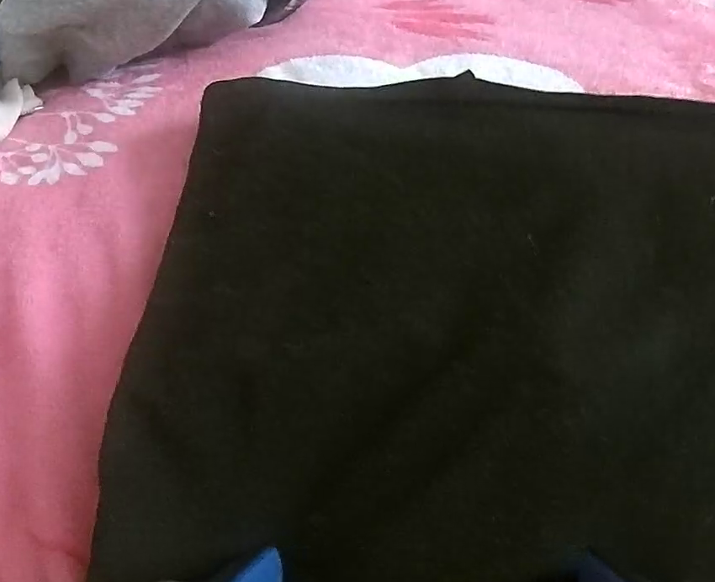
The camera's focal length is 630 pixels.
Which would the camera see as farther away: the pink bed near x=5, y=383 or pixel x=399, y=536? The pink bed near x=5, y=383
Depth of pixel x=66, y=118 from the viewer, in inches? 14.5 inches
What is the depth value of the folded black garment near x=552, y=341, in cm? 19.5 centimeters
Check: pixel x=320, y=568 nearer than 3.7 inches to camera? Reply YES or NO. NO
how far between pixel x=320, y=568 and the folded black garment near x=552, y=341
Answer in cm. 10.3 centimeters
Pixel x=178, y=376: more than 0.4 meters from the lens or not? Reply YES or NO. NO
